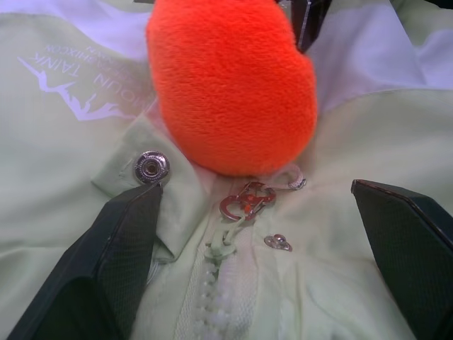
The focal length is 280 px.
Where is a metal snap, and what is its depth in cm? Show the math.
Position in the image: (151, 168)
Opposite edges: (134, 167), (169, 167)
Span in the image = 169 - 134 = 35 px
Physical span ≈ 1.3 cm
Distance = focal length * physical span / span in the image = 280 * 1.3 / 35 = 10.4 cm
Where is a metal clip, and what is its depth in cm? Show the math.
Position in the image: (250, 202)
Opposite edges: (240, 191), (256, 214)
Span in the image = sqrt((256 - 240)^2 + (214 - 191)^2) = 28 px
Physical span ≈ 1.3 cm
Distance = focal length * physical span / span in the image = 280 * 1.3 / 28 = 13.0 cm
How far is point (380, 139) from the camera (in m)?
0.126
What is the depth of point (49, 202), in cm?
9.9
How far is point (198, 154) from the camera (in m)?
0.110
